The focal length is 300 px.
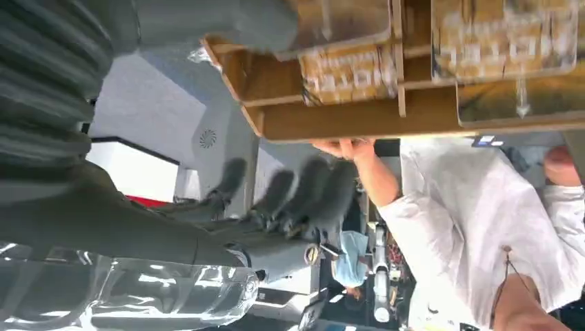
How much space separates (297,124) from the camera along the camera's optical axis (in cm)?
21.1

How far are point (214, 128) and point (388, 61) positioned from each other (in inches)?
58.72

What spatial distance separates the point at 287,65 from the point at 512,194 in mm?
821

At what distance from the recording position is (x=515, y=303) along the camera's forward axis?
69.2 cm

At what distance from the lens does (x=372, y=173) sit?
2.266 ft

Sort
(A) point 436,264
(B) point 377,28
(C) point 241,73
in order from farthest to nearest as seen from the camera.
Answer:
(A) point 436,264 → (C) point 241,73 → (B) point 377,28

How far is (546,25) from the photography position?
125 millimetres

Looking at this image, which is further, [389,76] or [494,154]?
[494,154]

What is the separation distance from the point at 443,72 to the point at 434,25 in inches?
0.90

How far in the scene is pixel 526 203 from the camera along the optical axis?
2.514 ft

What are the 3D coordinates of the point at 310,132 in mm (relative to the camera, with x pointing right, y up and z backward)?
(12, 24, -206)

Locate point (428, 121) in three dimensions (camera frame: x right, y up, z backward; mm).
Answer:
(82, 28, -181)

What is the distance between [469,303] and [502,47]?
2.588 feet

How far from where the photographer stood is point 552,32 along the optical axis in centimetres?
12.5

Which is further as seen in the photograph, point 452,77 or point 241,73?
point 241,73

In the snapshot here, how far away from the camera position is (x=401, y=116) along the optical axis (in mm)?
186

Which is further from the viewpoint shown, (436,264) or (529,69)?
(436,264)

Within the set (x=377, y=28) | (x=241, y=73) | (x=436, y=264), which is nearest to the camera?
(x=377, y=28)

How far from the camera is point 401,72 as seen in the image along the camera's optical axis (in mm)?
159

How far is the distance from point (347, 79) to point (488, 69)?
0.222 feet

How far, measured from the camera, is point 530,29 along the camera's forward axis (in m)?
0.127

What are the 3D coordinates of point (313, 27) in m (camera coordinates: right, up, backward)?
(0.010, 0.066, -0.139)

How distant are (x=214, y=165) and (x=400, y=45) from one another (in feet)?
4.971
